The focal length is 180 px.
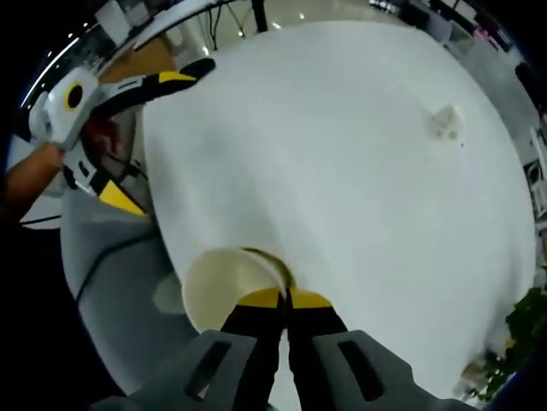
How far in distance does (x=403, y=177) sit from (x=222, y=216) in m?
0.270

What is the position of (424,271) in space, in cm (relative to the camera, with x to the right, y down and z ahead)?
(21.7, 9.7, 20.3)

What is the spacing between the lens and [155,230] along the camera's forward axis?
0.832ft

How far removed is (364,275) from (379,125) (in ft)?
0.758

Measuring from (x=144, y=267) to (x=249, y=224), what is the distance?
18.8cm

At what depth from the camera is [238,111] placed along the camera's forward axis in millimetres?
263

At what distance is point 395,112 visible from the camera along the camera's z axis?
24.6 centimetres

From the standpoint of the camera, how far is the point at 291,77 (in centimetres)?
27.0

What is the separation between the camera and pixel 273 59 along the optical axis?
0.283 meters

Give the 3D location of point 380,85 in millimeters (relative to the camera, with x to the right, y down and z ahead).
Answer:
(195, -244, 258)

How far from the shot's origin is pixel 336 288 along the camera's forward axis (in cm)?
21.1

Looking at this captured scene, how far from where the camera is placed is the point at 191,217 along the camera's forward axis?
0.786ft

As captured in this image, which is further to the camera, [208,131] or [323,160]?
[208,131]

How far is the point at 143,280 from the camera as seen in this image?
202 mm

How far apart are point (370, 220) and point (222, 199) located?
20.2 cm

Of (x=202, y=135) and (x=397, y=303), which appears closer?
(x=397, y=303)
